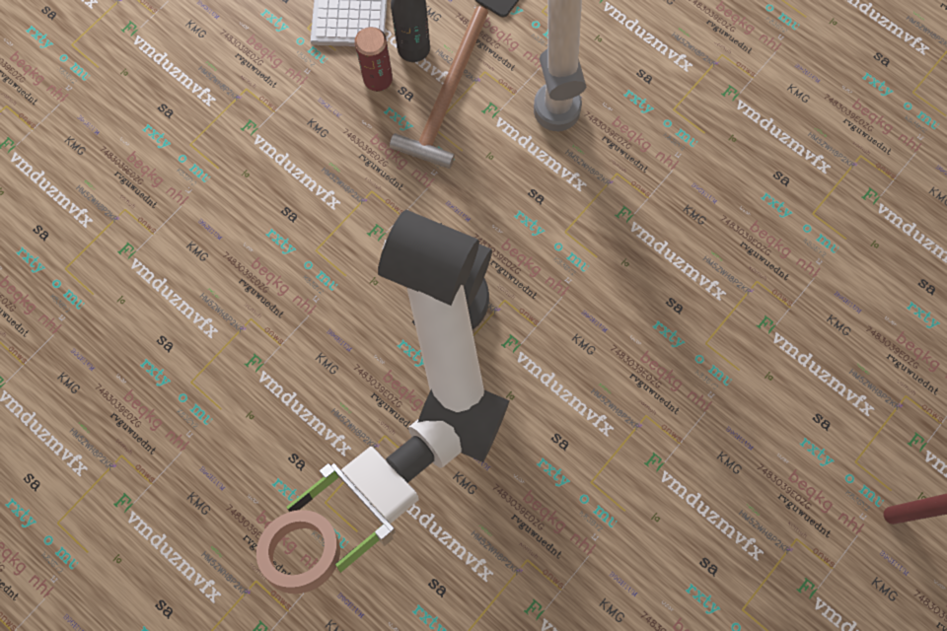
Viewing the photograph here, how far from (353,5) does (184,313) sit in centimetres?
62.5

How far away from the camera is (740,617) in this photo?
5.254 ft

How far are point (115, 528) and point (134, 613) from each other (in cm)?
13.5

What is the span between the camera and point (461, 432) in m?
1.444

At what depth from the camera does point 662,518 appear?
1642mm

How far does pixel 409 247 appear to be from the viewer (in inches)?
52.74

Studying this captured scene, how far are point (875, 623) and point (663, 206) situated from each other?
0.742 meters

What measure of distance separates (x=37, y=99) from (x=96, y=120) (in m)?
0.115

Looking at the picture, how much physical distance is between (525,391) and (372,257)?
0.343 m

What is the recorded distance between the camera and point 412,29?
1748 mm

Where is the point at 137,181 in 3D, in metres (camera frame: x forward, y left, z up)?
(1.799, 0.579, 0.230)

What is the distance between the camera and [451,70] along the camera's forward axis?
5.984 feet

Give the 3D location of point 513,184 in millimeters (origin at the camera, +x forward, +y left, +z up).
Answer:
(1792, -69, 224)

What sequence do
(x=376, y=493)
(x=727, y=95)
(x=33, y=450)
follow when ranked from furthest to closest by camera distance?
(x=727, y=95) → (x=33, y=450) → (x=376, y=493)

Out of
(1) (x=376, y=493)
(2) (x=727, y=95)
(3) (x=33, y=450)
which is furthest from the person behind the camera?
(2) (x=727, y=95)

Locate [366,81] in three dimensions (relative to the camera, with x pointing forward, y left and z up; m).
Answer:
(1.813, 0.186, 0.407)

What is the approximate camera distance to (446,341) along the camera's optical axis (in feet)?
4.587

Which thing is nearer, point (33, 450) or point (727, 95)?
point (33, 450)

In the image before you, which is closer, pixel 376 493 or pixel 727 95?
pixel 376 493

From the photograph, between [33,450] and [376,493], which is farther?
[33,450]

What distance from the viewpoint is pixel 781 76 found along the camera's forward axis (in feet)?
6.045

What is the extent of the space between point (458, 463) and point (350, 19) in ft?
2.673

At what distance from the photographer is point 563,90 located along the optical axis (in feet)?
5.514
